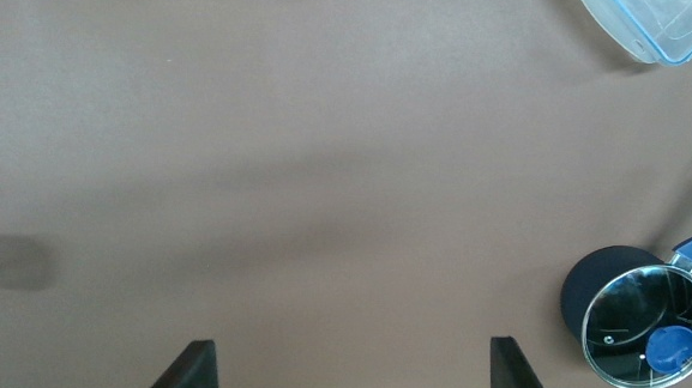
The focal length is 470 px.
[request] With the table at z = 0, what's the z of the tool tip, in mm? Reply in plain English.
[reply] I'd estimate 455 mm.
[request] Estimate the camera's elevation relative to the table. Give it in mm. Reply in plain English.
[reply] The camera is at 604 mm.
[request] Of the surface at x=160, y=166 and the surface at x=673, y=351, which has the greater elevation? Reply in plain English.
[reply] The surface at x=673, y=351 is higher.
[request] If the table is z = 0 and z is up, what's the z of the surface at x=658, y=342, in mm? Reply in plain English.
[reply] It's 126 mm up.
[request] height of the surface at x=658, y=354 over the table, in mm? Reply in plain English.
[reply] It's 126 mm up.
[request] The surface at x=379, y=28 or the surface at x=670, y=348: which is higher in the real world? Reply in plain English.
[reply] The surface at x=670, y=348 is higher.
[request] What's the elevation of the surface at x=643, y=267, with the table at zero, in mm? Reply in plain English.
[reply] Its height is 83 mm.
